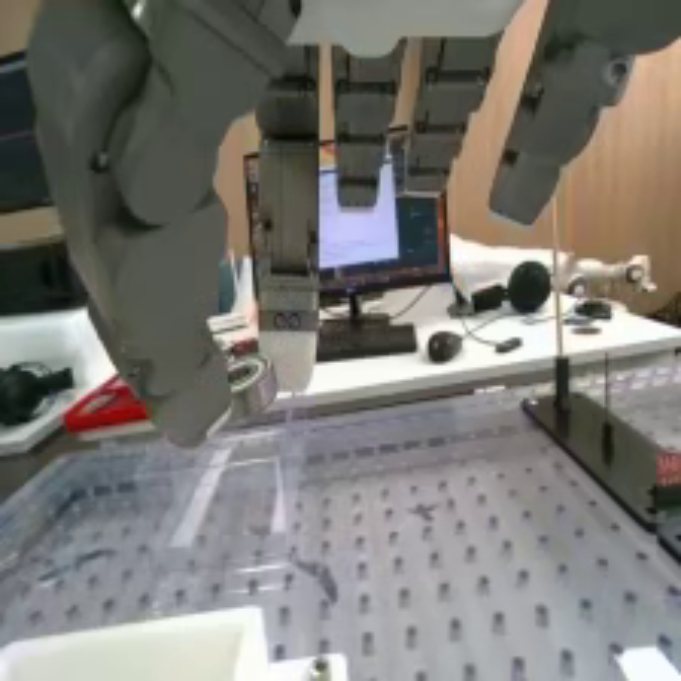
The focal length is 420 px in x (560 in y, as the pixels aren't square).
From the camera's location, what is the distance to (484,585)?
0.827 feet

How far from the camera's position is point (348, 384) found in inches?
31.50

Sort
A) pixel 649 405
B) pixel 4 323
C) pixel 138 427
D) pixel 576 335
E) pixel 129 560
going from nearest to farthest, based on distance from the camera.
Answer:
pixel 129 560 → pixel 649 405 → pixel 138 427 → pixel 576 335 → pixel 4 323

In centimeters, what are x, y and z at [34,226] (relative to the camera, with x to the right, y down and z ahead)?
(-161.3, -44.2, 214.9)

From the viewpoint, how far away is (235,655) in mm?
169

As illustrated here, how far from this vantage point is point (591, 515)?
0.962ft

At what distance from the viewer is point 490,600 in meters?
0.242

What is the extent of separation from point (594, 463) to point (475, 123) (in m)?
2.474

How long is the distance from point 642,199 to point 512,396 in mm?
2880

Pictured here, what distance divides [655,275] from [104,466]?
129.21 inches

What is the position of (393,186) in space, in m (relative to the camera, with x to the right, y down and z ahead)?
(0.128, -0.301, 1.093)

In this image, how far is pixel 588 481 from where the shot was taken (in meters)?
0.327

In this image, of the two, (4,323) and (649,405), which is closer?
(649,405)

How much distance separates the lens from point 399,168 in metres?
1.089

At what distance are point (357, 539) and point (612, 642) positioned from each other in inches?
6.26

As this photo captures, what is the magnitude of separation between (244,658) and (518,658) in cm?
13.9

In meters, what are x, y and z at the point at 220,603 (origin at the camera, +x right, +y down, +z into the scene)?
(-0.081, 0.130, 0.270)

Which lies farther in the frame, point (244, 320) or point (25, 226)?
point (25, 226)

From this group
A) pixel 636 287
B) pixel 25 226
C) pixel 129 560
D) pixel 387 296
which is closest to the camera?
pixel 129 560

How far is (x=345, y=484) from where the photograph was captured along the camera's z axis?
37.2cm

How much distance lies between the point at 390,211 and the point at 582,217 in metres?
2.101

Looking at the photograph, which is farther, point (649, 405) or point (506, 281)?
point (506, 281)

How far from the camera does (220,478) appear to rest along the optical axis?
0.402 metres
